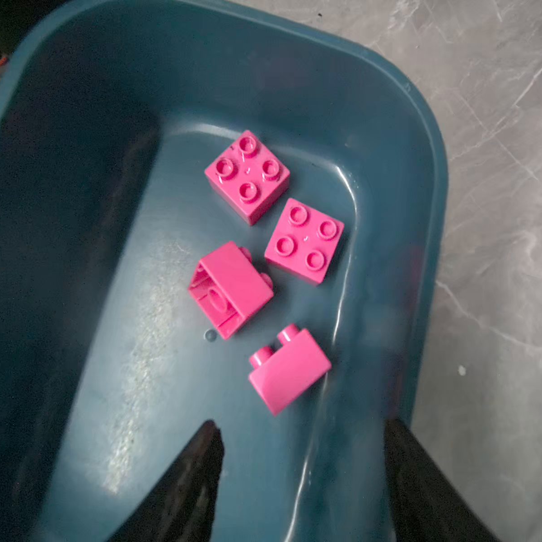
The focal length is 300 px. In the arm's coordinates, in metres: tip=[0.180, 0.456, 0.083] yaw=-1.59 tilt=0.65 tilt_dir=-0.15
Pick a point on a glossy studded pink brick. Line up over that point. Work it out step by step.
Glossy studded pink brick: at (248, 175)
Going straight down, the gripper lands at: (286, 402)
Error right in the picture ≈ -0.020 m
Error up in the picture ≈ 0.102 m
Picture right, in the arm's axes = (cos(yaw), sin(yaw)) = (cos(-1.59), sin(-1.59)) = (-0.019, -1.000)
Picture up, in the arm's axes = (-sin(yaw), cos(yaw)) = (1.000, -0.019)
Move = error right × picture right + error up × picture up = -0.020 × (-0.019, -1.000) + 0.102 × (1.000, -0.019) = (0.102, 0.018) m
Target = tip + move = (0.180, 0.456) + (0.102, 0.018) = (0.282, 0.474) m
Length of the move = √(0.102² + 0.018²) = 0.104 m
Already lined up (within 0.02 m)? 0.104 ≥ 0.02, so no
